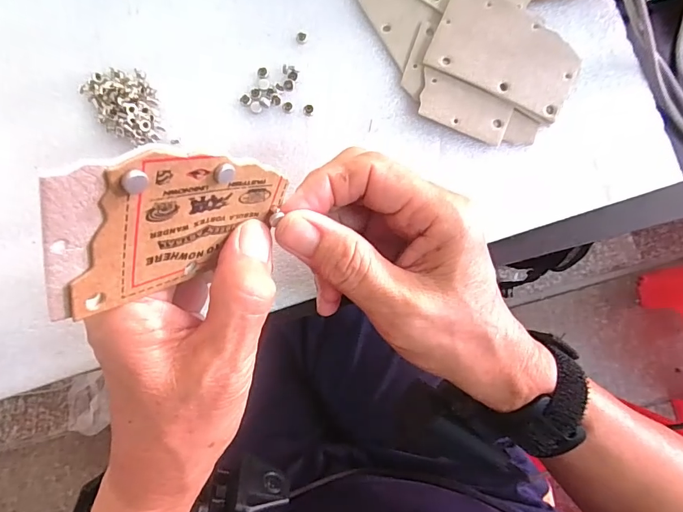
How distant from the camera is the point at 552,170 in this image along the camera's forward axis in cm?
25.8

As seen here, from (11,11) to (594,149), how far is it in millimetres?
360

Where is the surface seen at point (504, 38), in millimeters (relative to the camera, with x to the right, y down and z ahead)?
(94, -126, 257)

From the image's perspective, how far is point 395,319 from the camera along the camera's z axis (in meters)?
0.170

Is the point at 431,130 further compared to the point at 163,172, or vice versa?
the point at 431,130

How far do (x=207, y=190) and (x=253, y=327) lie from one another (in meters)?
0.052

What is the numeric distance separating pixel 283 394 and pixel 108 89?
1.020 ft

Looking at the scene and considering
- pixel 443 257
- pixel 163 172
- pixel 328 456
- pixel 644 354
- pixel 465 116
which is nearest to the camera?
pixel 163 172

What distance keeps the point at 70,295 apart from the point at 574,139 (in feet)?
0.878

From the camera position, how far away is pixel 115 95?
25.0 cm

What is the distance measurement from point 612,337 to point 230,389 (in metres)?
1.092

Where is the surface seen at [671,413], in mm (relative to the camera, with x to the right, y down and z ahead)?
(747, 360, 977)

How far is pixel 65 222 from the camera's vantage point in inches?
4.46

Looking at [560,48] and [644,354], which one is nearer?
[560,48]

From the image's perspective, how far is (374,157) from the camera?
0.176m

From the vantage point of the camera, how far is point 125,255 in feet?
0.435

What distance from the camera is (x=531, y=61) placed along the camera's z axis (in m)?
0.257

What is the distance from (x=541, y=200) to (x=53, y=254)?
0.247m

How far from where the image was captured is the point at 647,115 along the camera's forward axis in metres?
0.265

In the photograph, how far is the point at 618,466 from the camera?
0.210 meters

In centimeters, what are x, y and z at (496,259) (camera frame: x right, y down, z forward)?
(9.2, 0.3, 25.8)

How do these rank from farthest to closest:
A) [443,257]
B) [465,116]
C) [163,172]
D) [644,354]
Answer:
[644,354], [465,116], [443,257], [163,172]

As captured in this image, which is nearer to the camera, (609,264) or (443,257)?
(443,257)
